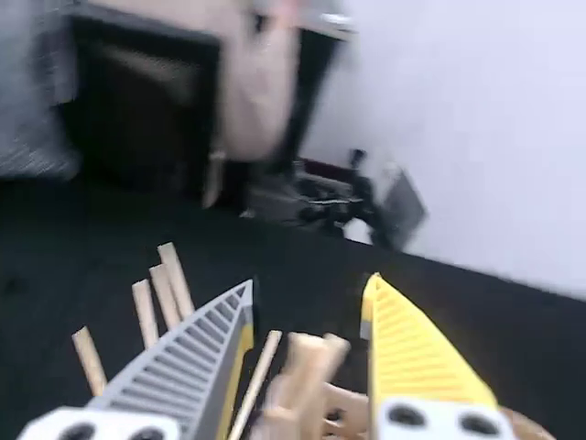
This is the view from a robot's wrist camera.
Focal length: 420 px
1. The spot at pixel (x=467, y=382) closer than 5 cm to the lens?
No
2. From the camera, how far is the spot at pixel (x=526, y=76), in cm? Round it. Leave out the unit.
92
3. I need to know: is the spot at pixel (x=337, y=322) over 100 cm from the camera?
No
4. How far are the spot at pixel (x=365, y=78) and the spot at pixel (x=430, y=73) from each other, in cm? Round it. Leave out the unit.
24
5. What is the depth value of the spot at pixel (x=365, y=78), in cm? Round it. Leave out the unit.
140
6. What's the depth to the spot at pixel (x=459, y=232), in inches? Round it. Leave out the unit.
43
